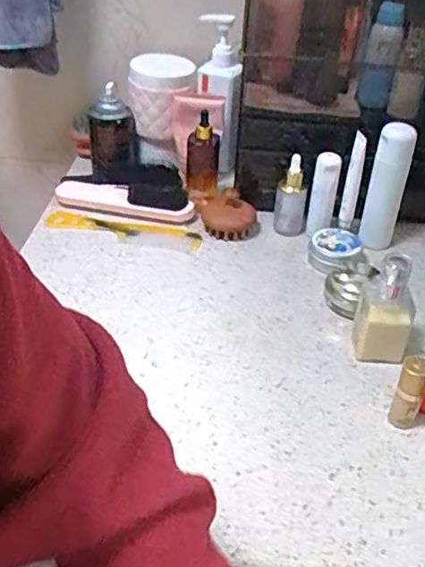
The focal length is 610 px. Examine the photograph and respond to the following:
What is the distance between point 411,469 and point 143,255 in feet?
1.34

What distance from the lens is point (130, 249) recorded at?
2.597ft

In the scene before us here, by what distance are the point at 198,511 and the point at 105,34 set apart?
0.83m

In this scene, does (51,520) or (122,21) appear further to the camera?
(122,21)

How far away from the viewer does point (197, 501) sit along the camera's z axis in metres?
0.33

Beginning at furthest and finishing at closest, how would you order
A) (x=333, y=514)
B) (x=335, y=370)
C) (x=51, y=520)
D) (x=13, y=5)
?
(x=13, y=5) > (x=335, y=370) > (x=333, y=514) > (x=51, y=520)

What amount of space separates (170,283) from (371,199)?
308 mm

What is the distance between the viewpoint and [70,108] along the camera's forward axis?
0.99 m

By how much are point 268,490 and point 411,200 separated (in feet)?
1.91

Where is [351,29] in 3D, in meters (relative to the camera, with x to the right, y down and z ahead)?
(0.205, -0.375, 0.877)

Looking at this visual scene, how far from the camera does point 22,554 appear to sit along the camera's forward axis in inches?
11.75

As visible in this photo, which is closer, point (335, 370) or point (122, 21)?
point (335, 370)

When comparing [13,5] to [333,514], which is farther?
[13,5]

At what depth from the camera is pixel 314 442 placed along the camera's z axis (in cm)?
55.9

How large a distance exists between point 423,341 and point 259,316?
0.19 m

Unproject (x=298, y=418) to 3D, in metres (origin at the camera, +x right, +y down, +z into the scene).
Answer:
(0.081, 0.127, 0.576)

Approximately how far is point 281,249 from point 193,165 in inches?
7.24

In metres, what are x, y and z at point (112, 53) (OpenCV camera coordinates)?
(-0.160, -0.369, 0.961)

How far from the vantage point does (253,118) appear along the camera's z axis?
82.8cm

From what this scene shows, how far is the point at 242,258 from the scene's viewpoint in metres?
0.80

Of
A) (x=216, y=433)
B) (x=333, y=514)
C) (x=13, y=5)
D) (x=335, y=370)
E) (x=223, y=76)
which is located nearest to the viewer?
(x=333, y=514)

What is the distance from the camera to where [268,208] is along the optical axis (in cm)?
89.8

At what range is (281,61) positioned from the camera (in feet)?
2.76
